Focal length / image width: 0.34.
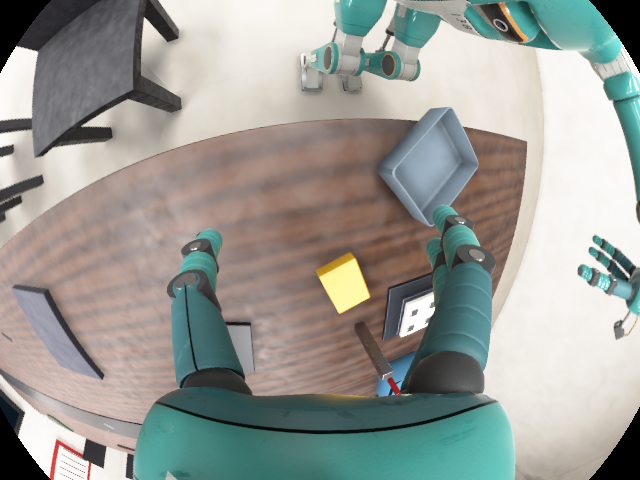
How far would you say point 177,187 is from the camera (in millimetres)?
227

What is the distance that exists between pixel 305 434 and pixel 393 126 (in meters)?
0.33

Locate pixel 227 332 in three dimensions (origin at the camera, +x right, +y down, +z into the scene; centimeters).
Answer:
(-3.2, 3.2, 6.7)

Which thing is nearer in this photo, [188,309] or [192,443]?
[192,443]

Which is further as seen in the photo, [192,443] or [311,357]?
[311,357]

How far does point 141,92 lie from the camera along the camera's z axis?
1.159ft

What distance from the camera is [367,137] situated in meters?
0.27

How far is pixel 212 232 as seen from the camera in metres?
0.12

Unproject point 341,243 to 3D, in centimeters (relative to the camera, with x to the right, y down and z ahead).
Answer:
(3.2, 0.5, 32.2)

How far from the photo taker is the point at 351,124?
9.99 inches

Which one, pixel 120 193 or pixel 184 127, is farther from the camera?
pixel 184 127

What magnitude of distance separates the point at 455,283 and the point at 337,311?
341 millimetres

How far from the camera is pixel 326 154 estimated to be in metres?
0.26

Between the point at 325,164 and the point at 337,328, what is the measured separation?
11.85 inches

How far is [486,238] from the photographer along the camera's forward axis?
432 mm

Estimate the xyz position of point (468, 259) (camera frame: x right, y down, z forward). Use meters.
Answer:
(0.053, 0.007, 0.065)

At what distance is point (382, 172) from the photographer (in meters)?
0.27

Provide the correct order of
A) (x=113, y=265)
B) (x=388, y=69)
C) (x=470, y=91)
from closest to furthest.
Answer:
(x=113, y=265), (x=388, y=69), (x=470, y=91)

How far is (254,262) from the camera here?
29.7 centimetres

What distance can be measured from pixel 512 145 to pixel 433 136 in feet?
0.99

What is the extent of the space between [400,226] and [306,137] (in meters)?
0.20

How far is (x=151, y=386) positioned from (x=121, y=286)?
345mm

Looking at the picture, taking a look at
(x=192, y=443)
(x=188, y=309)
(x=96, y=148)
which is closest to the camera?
(x=192, y=443)
